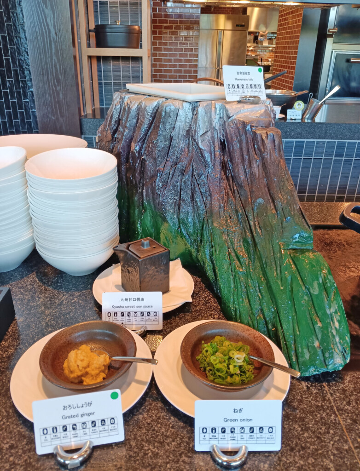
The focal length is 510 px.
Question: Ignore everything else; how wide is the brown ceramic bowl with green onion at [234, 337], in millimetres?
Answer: ~125 mm

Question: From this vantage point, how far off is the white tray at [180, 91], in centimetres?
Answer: ~108.9 cm

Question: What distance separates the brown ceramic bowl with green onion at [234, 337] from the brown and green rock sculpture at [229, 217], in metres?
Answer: ~0.290 m

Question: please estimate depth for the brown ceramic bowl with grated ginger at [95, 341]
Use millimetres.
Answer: ~706 mm

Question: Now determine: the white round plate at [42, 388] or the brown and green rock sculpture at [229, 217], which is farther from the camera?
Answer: the brown and green rock sculpture

